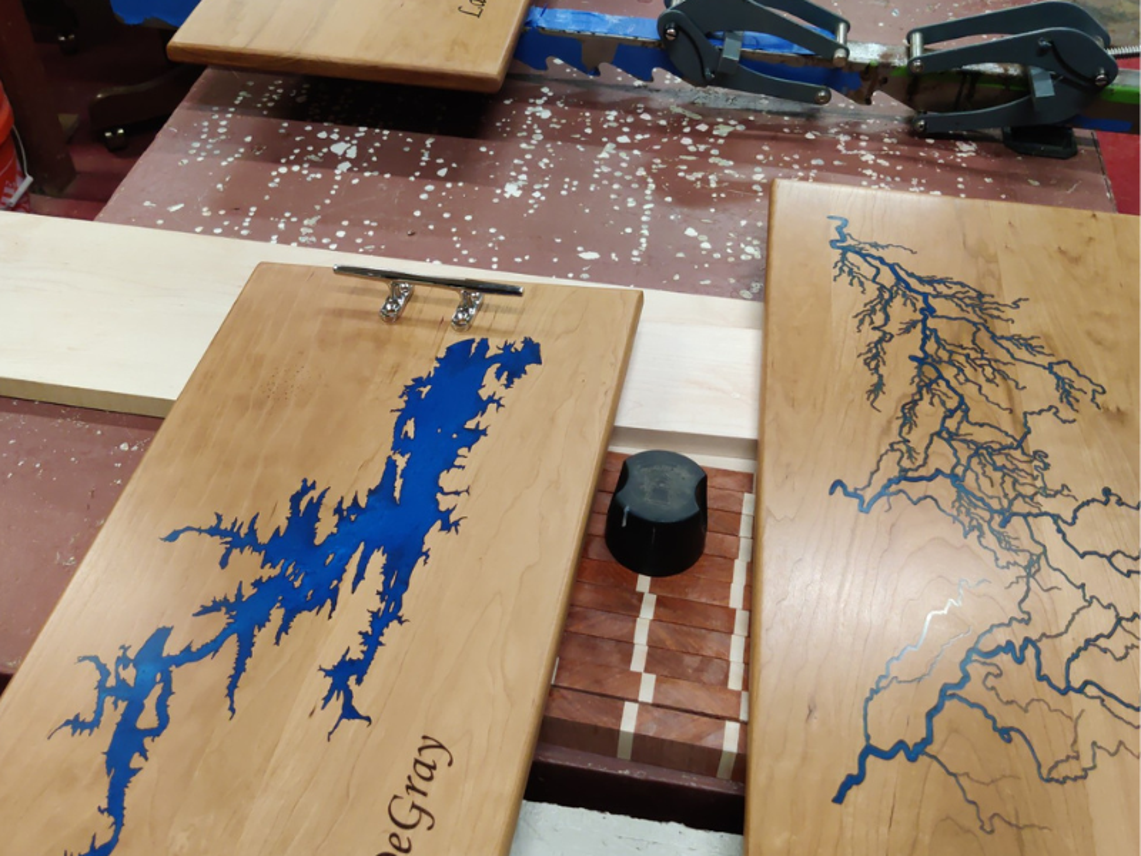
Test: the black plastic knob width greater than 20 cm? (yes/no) No.
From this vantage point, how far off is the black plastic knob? 85.2 cm.
